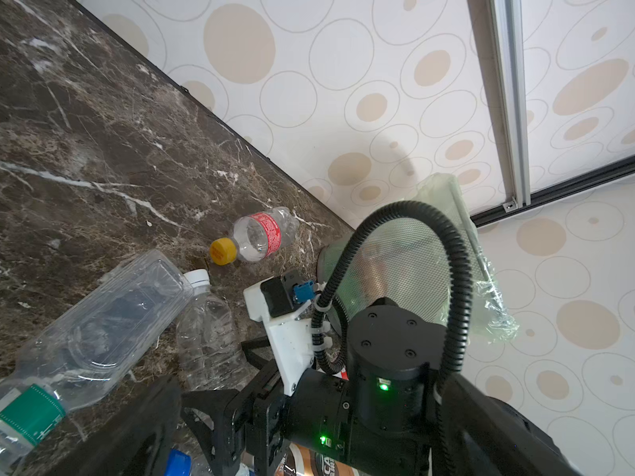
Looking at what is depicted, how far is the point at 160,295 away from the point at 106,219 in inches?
4.08

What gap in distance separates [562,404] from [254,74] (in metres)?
0.931

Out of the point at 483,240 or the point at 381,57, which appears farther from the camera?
the point at 483,240

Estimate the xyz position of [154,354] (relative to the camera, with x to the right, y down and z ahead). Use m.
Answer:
(-0.159, 0.106, 0.254)

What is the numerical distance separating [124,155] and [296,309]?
255mm

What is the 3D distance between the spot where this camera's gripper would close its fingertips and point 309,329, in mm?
136

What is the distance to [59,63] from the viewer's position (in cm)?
26.6

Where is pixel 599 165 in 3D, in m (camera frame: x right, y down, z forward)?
(0.723, -0.175, 0.708)

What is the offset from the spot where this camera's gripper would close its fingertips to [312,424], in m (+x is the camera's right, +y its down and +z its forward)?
(0.000, 0.085, 0.113)

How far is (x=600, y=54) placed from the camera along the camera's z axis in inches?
18.16

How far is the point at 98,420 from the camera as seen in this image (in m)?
0.205

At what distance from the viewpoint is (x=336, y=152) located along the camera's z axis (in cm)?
59.8

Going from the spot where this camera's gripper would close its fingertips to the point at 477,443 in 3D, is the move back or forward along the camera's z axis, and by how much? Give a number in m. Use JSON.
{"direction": "back", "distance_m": 0.018}

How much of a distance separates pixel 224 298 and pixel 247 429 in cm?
16.9

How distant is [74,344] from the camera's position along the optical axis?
168mm

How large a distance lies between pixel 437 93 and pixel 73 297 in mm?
591

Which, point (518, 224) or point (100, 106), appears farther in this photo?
point (518, 224)

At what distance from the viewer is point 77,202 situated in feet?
0.787

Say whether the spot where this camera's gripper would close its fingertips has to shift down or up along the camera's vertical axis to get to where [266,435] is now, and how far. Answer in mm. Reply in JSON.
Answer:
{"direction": "down", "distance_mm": 86}

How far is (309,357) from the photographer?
23.6cm

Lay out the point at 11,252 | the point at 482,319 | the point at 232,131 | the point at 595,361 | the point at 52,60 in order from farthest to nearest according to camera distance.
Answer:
the point at 595,361
the point at 232,131
the point at 482,319
the point at 52,60
the point at 11,252

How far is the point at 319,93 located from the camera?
18.82 inches

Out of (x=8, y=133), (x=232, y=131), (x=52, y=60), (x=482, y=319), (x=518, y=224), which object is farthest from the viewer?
(x=518, y=224)

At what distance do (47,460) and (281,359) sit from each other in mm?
170

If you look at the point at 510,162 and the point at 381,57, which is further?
the point at 510,162

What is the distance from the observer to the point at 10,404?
5.66 inches

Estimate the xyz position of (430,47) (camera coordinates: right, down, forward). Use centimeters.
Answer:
(17.9, -28.4, 43.0)
